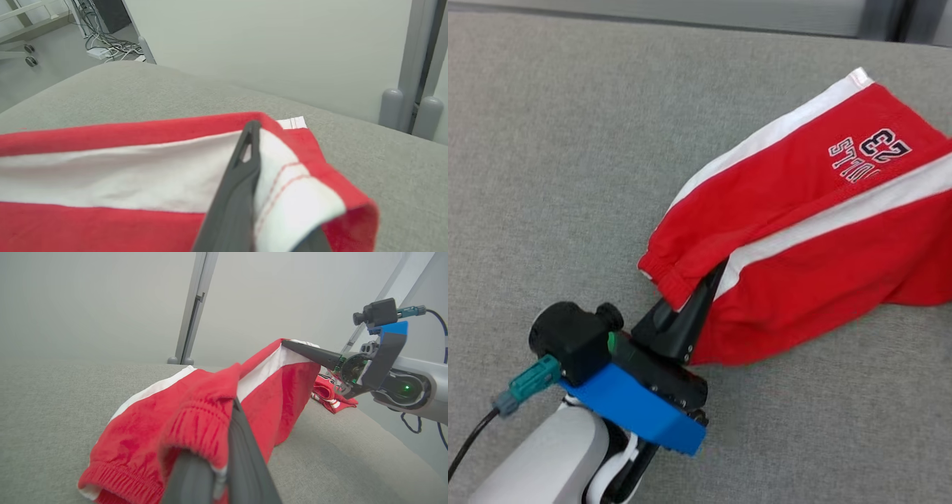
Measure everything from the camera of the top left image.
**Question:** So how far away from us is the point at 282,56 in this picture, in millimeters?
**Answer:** Close to 654 millimeters.

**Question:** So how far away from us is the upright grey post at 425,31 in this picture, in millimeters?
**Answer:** Close to 399 millimeters.

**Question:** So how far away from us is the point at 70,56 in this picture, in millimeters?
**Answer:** Close to 2067 millimeters.

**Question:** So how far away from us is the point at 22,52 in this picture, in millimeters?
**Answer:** Close to 2112 millimeters.

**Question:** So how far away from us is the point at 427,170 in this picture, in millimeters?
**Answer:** Close to 219 millimeters.

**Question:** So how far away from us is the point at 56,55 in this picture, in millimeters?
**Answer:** Close to 2148 millimeters.

